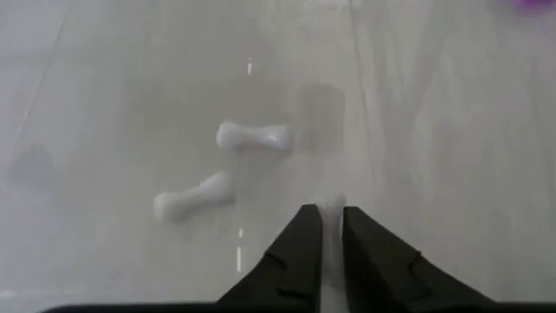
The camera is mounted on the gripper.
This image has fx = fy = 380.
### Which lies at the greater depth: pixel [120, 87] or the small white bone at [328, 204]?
I'd go with pixel [120, 87].

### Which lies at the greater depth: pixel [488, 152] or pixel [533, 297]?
I'd go with pixel [488, 152].

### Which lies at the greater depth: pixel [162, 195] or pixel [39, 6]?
I'd go with pixel [39, 6].

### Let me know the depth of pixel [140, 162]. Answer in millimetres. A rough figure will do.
Maybe 130 mm.

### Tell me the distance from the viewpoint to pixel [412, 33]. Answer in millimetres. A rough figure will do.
Estimated at 143 mm.

